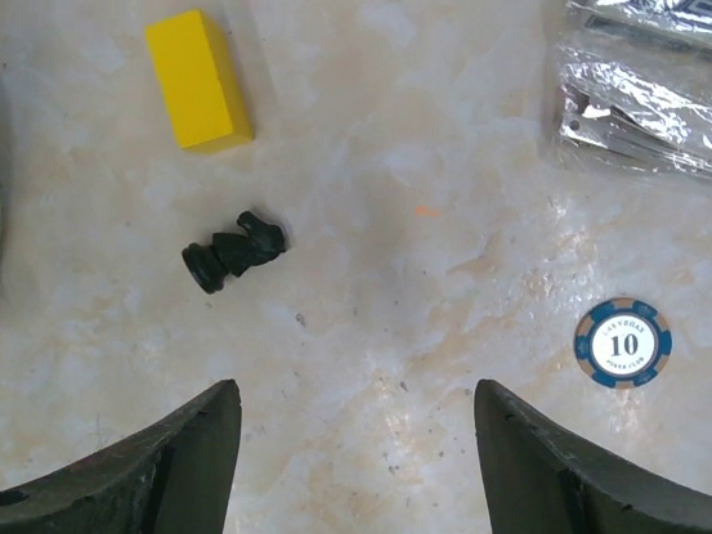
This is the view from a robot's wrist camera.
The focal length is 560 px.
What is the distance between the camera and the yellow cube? 21.9 cm.
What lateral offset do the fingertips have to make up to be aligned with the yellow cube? Left 6.9 cm.
